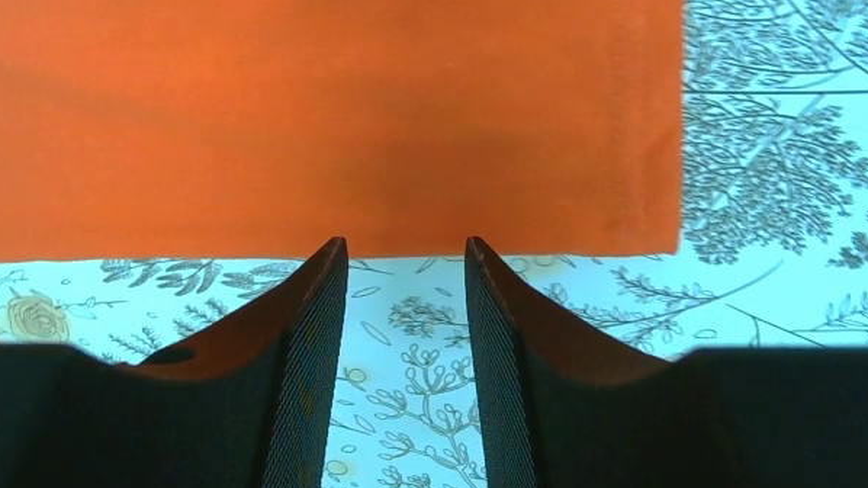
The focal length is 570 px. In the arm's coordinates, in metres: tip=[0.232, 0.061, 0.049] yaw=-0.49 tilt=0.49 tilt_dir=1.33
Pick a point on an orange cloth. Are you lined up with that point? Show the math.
Orange cloth: at (253, 38)
Where the gripper would land: (422, 189)
Error right in the picture: about -0.051 m
Error up in the picture: about 0.047 m
Picture right, in the arm's axes = (cos(yaw), sin(yaw)) = (cos(-0.49), sin(-0.49)) = (0.882, -0.471)
Picture up, in the arm's axes = (-sin(yaw), cos(yaw)) = (0.471, 0.882)
Move = error right * picture right + error up * picture up = -0.051 * (0.882, -0.471) + 0.047 * (0.471, 0.882) = (-0.023, 0.065) m
Target = tip + move = (0.232, 0.061) + (-0.023, 0.065) = (0.209, 0.126) m
Distance to move = sqrt((-0.023)^2 + 0.065^2) = 0.069 m
Lined up (within 0.02 m)? 0.069 >= 0.02, so no
